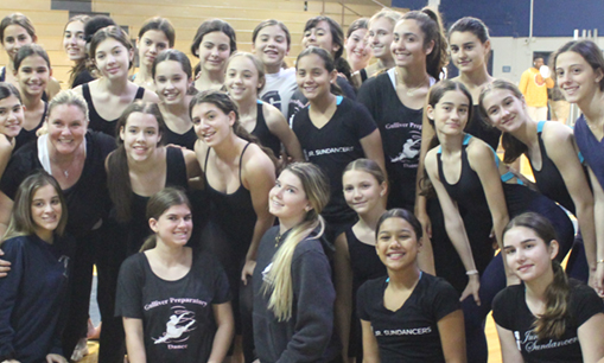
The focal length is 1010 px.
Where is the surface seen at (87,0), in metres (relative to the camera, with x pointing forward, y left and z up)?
(16.31, 3.49, 2.94)

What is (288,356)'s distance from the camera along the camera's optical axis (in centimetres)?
366

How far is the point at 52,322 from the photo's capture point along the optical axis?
401 cm

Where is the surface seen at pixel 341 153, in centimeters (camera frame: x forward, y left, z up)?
(416, -16, 11)

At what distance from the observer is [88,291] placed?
4.47 m

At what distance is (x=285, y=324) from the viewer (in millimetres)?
3779

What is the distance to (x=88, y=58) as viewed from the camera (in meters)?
5.08

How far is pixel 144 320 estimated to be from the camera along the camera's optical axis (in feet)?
12.6

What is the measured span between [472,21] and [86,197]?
1.75 m

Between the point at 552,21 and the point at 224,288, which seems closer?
the point at 224,288

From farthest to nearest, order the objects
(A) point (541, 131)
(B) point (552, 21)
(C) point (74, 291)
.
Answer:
1. (B) point (552, 21)
2. (C) point (74, 291)
3. (A) point (541, 131)

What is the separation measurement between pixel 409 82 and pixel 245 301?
115cm

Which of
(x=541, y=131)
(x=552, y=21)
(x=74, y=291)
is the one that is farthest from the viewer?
(x=552, y=21)

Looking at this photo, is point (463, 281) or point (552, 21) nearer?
point (463, 281)

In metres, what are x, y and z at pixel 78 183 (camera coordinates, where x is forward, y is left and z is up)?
(4.17, 0.93, -0.01)

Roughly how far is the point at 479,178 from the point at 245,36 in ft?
45.2

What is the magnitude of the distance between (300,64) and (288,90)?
79cm

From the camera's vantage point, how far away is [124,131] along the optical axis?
401 cm

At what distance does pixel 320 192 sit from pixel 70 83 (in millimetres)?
1979

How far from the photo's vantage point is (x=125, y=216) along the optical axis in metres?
4.14

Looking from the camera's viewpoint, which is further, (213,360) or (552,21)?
(552,21)

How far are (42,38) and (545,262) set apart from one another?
1229 centimetres

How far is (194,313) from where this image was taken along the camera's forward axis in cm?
383
